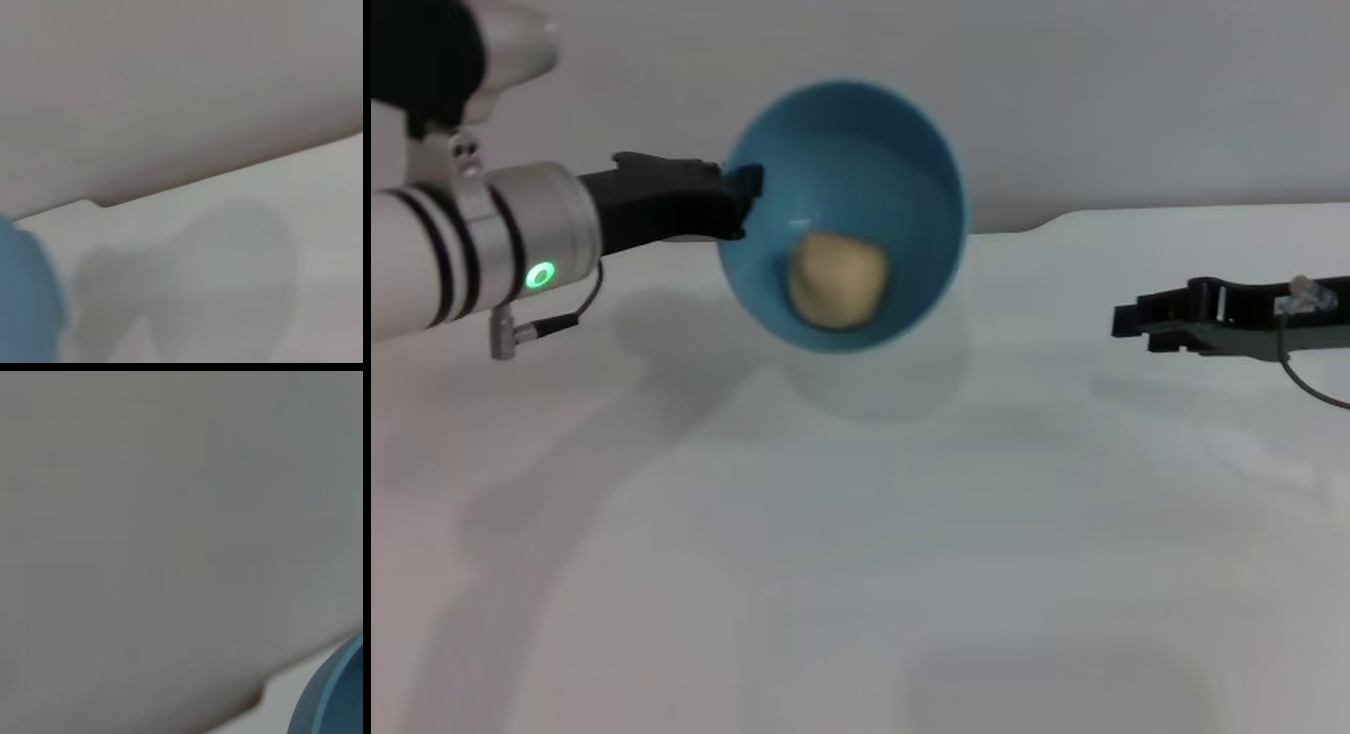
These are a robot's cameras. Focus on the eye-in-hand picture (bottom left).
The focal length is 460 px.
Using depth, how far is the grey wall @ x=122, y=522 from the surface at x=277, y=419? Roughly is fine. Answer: 137 millimetres
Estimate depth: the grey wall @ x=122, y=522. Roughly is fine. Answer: 314 millimetres
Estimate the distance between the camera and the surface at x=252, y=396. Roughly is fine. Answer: 318 millimetres
